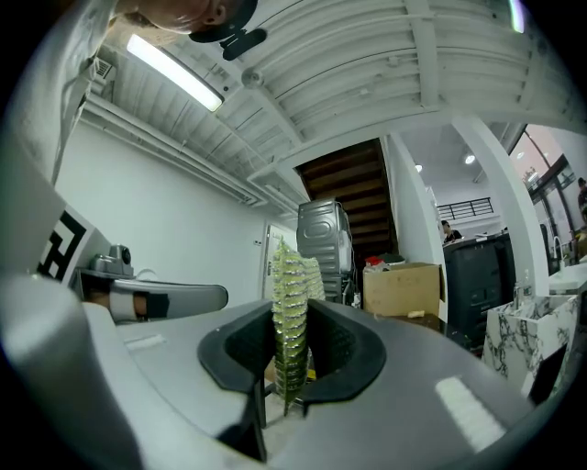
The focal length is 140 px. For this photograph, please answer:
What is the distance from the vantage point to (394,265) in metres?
1.084

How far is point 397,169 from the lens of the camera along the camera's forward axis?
141.6cm

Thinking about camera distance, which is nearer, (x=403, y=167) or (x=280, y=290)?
(x=280, y=290)

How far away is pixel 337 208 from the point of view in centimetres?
145.9

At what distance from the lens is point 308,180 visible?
226.8 centimetres

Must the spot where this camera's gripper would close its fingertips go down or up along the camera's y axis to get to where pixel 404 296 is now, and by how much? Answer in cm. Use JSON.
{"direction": "down", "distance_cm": 37.7}

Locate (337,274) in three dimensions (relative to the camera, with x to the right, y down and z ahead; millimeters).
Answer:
(377, 417, 1245)

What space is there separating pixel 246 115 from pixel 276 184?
1.297 m

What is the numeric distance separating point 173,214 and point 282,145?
1911mm

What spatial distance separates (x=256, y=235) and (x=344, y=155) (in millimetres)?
2282

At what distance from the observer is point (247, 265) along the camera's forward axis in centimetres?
264.2

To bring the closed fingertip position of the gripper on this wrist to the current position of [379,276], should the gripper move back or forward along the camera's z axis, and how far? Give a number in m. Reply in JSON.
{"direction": "forward", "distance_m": 0.729}

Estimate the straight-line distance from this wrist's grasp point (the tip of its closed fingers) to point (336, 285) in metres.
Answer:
1.260

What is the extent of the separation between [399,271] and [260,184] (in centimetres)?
228.8

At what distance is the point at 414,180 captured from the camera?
3.403 ft

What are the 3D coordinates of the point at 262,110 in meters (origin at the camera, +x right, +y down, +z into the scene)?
(-0.406, -1.425, 1.322)

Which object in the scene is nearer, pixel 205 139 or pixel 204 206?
pixel 205 139

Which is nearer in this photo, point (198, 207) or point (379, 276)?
point (379, 276)

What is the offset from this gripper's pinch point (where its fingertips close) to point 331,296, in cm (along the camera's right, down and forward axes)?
(33.1, 57.0, 110.3)

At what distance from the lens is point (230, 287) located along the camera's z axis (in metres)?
2.244

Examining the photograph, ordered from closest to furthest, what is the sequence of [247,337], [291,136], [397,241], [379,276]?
[247,337] < [379,276] < [291,136] < [397,241]

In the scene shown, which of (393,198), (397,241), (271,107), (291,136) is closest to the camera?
(271,107)

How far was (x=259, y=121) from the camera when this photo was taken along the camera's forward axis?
1.465 metres

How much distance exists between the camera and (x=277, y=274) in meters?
0.077

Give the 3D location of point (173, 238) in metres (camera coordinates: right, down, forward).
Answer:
(-1.778, 0.110, 1.618)

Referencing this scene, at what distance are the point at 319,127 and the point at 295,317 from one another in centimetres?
204.0

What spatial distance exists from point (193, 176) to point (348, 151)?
250.0 cm
